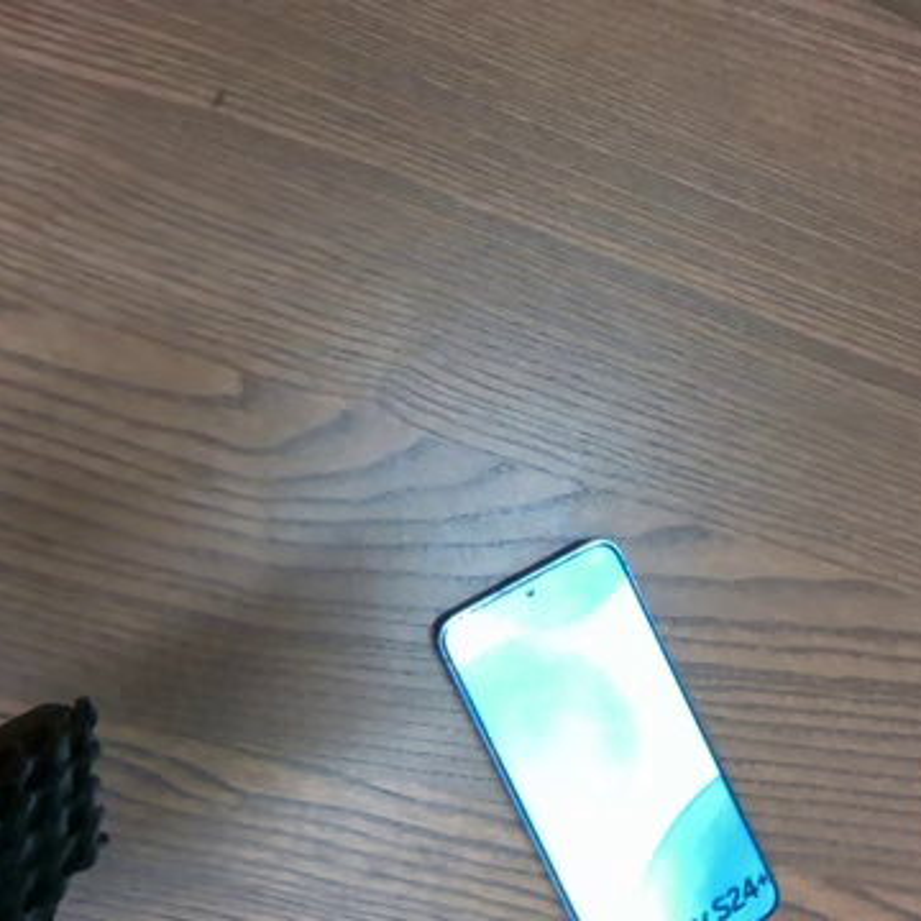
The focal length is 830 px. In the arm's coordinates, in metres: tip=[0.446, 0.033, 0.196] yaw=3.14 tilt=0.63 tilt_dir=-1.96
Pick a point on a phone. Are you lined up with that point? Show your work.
Phone: pixel (553, 653)
Where the gripper would land if lowered vertically: (332, 624)
Error right in the picture ≈ 0.077 m
Error up in the picture ≈ -0.010 m
Picture right, in the arm's axes = (cos(yaw), sin(yaw)) = (cos(3.14), sin(3.14)) = (-1.000, 0.002)
Picture up, in the arm's axes = (-sin(yaw), cos(yaw)) = (-0.002, -1.000)
Move = error right × picture right + error up × picture up = 0.077 × (-1.000, 0.002) + (-0.010) × (-0.002, -1.000) = (-0.077, 0.010) m
Goal = tip + move = (0.446, 0.033) + (-0.077, 0.010) = (0.369, 0.043) m
Distance to move = √((-0.077)² + 0.010²) = 0.078 m
Lined up (within 0.02 m)? 0.078 ≥ 0.02, so no
